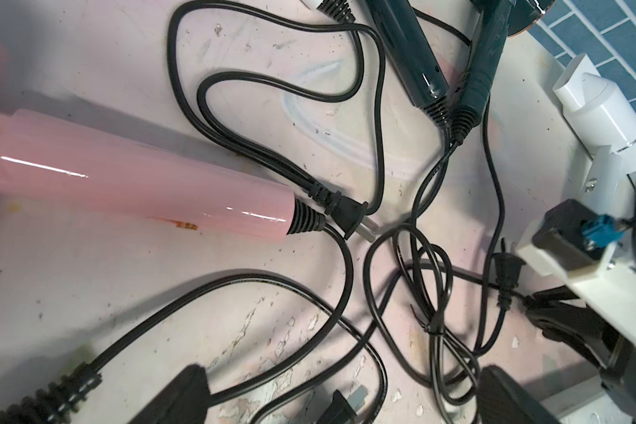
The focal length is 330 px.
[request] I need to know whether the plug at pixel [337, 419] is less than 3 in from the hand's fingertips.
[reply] No
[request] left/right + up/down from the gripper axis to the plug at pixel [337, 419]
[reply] 0.2 in to the left, 4.0 in down
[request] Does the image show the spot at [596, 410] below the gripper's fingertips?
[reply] Yes
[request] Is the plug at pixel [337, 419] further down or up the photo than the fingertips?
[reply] Down
